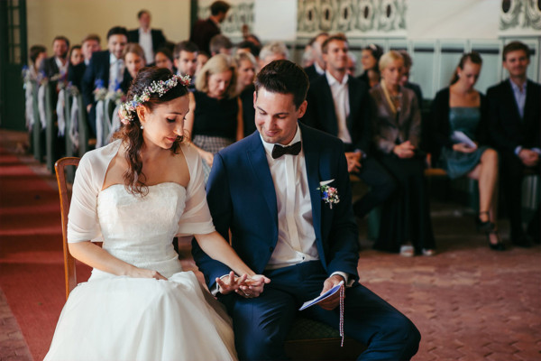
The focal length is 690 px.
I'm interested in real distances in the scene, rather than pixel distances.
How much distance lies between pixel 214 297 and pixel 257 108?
29.9 inches

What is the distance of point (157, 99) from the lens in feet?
8.34

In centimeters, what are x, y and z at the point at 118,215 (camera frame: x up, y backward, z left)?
(-13, -257, 57)

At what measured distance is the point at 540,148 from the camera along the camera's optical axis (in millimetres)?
6160

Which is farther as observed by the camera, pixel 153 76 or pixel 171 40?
pixel 171 40

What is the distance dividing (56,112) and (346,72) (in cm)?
455

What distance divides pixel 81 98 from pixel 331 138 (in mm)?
5408

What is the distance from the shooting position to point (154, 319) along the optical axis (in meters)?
2.30

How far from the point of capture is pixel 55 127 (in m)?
8.86

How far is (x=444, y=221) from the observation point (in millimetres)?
6770

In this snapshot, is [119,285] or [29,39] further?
[29,39]

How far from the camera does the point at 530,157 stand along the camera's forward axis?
5965mm

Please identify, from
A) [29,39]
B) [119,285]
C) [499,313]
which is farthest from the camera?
[29,39]

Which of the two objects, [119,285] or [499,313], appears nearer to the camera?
[119,285]

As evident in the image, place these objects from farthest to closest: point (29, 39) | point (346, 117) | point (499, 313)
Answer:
point (29, 39), point (346, 117), point (499, 313)

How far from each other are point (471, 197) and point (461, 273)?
2.47 meters

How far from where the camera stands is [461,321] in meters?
4.08

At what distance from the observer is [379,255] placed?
18.0ft

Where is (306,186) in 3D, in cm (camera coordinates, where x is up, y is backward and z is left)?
(-2, -280, -14)

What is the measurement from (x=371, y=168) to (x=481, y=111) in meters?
1.33

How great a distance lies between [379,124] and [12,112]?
9.77 metres

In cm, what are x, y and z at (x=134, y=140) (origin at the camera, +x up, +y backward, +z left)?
(15, -262, 52)

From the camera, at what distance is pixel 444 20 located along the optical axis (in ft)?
25.2
